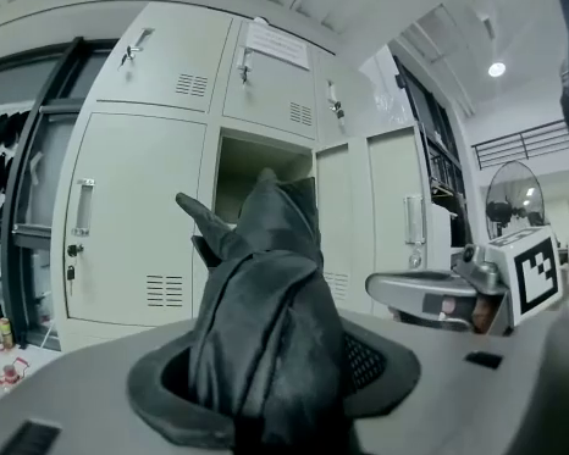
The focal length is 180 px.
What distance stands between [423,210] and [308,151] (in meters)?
0.305

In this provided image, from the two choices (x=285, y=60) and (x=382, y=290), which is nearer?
(x=382, y=290)

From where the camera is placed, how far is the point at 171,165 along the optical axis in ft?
0.991

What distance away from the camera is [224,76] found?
13.91 inches

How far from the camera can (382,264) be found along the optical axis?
0.353m

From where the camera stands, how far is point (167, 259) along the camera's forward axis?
295 millimetres

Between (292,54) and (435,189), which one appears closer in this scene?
(292,54)

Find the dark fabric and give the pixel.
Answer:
(268, 304)

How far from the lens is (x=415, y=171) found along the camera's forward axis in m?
0.315

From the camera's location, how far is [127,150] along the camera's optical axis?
0.261 meters

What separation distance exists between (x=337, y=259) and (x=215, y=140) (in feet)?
1.235

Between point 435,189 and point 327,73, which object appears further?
point 435,189

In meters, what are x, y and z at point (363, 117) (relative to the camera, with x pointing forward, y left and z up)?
(0.582, -0.293, 0.394)

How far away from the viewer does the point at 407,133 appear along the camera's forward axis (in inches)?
12.58

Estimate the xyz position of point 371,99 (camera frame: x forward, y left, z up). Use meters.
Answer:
(0.627, -0.371, 0.520)

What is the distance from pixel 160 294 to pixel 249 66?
58.6 cm

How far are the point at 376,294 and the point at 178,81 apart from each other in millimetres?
535

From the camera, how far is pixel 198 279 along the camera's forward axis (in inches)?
12.56
